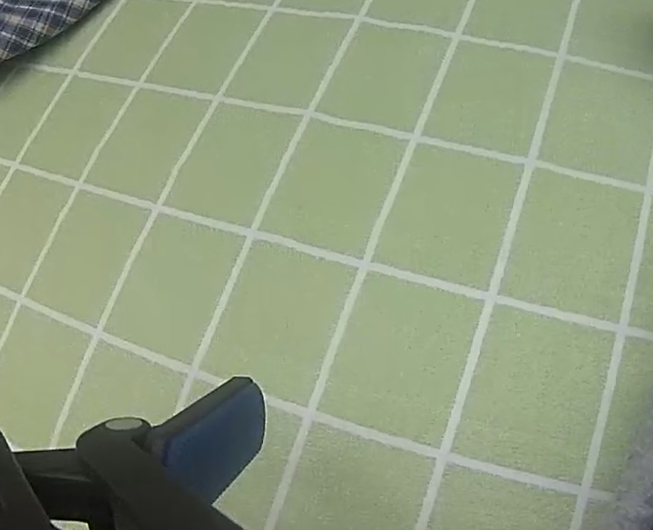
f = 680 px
What's the distance to point x=321, y=373 from the camera position?
A. 15 inches
B. 2 inches
C. 4 inches
D. 7 inches
D
depth check: point x=86, y=336 beyond point x=72, y=3?
A. No
B. Yes
A
Please determine whether point x=34, y=399 is closer to the camera than point x=43, y=476.
A. No
B. Yes
A
Looking at this photo, what's the depth of point x=298, y=365?
A. 4 inches
B. 7 inches
B
How far away does point x=128, y=356 sit from the point where this was shot?
A. 4 inches
B. 8 inches
B
Distance, point x=43, y=476 to point x=128, y=356? In inches, please. Round it.
4 inches
How far from point x=321, y=373 is point x=34, y=399?
A. 2 inches
B. 4 inches
B
What's the as-the-crow-flies distance from point x=298, y=365 to point x=72, y=3?
A. 12 inches
B. 8 inches
B
